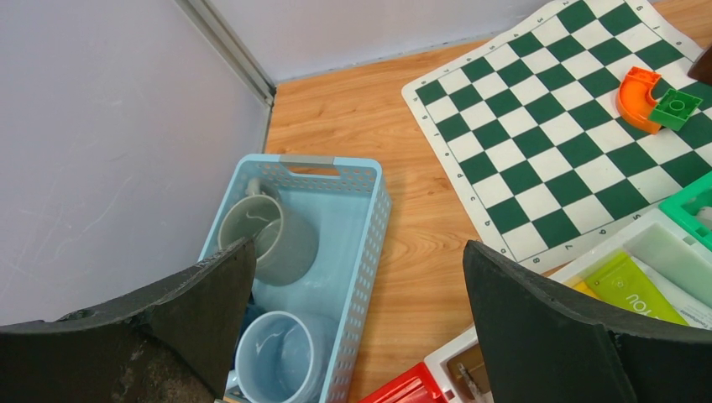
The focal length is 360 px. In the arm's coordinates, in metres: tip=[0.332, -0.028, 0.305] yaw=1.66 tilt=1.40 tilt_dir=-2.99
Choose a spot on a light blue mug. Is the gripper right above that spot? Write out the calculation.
Light blue mug: pixel (283, 356)
Going straight down, the gripper lands at: (449, 344)
Error right in the image ≈ -0.187 m
Error up in the image ≈ -0.008 m
Image right, in the arm's axes = (cos(yaw), sin(yaw)) = (cos(1.66), sin(1.66)) = (-0.089, 0.996)
Image up, in the arm's axes = (-sin(yaw), cos(yaw)) = (-0.996, -0.089)
Move = error right × image right + error up × image up = -0.187 × (-0.089, 0.996) + (-0.008) × (-0.996, -0.089) = (0.025, -0.186) m
New position = tip + move = (0.332, -0.028) + (0.025, -0.186) = (0.357, -0.214) m
Length of the move = √(0.025² + (-0.186)²) = 0.188 m
Lined up (within 0.02 m)? 0.188 ≥ 0.02, so no
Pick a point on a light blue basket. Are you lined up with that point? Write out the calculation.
Light blue basket: pixel (342, 201)
Going straight down, the gripper lands at: (449, 344)
Error right in the image ≈ -0.123 m
Error up in the image ≈ 0.191 m
Image right, in the arm's axes = (cos(yaw), sin(yaw)) = (cos(1.66), sin(1.66)) = (-0.089, 0.996)
Image up, in the arm's axes = (-sin(yaw), cos(yaw)) = (-0.996, -0.089)
Move = error right × image right + error up × image up = -0.123 × (-0.089, 0.996) + 0.191 × (-0.996, -0.089) = (-0.179, -0.140) m
New position = tip + move = (0.332, -0.028) + (-0.179, -0.140) = (0.153, -0.168) m
Length of the move = √((-0.179)² + (-0.140)²) = 0.227 m
Lined up (within 0.02 m)? 0.227 ≥ 0.02, so no
